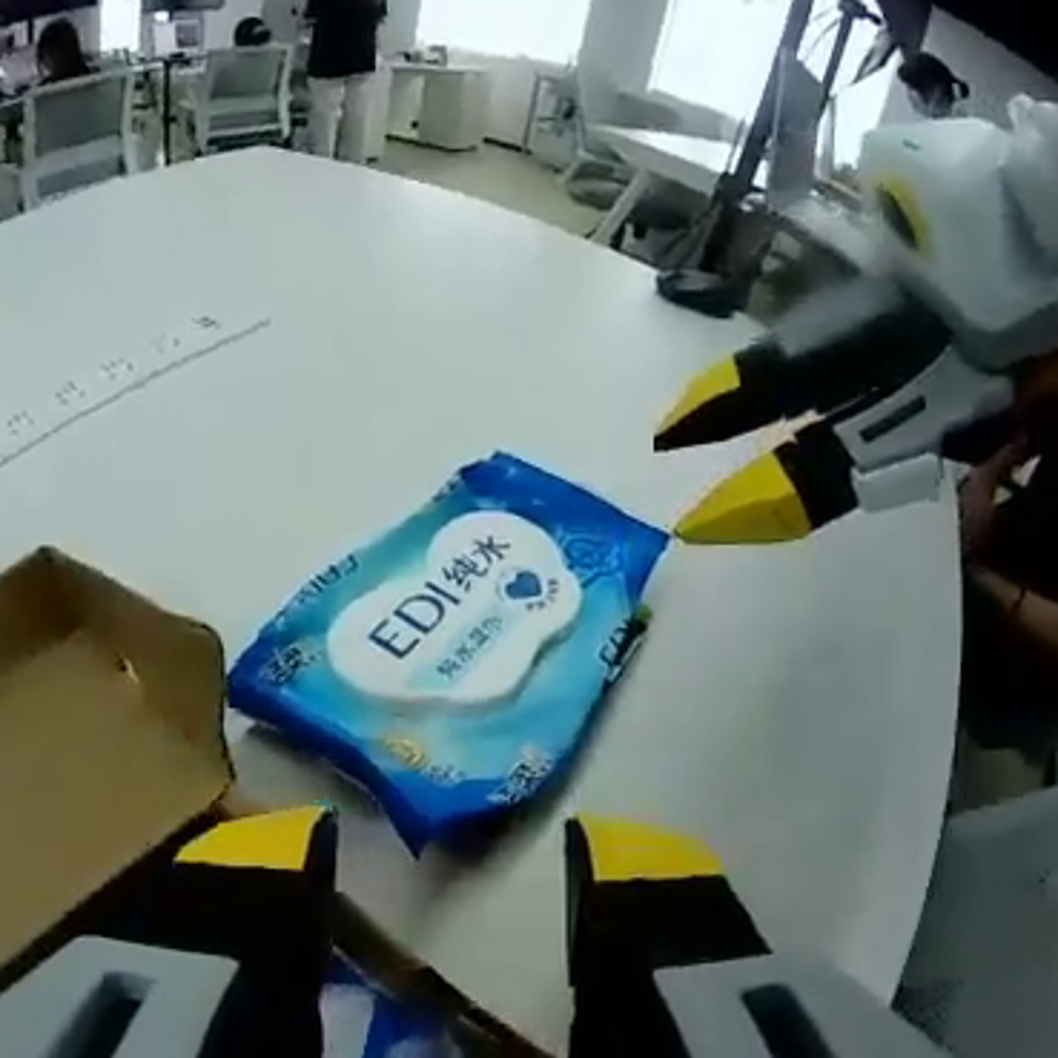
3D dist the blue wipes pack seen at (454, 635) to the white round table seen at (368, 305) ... 352 millimetres.
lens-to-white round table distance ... 480 millimetres.
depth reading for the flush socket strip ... 371 millimetres.
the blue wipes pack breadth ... 116 millimetres.
